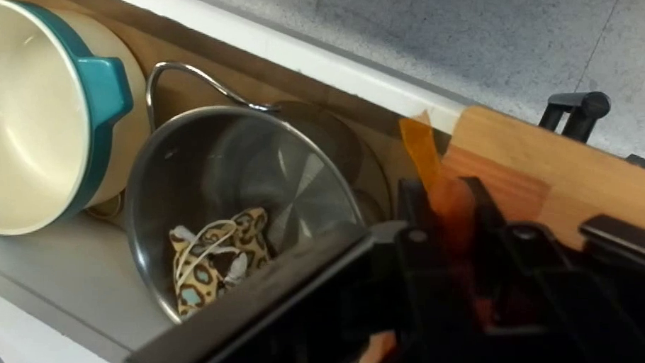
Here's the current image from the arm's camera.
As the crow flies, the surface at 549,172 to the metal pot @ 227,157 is 7.7 in.
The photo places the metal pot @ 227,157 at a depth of 12.4 in.
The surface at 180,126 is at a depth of 10.4 in.
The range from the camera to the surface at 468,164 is 7.0 in.
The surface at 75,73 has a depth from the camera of 10.6 in.
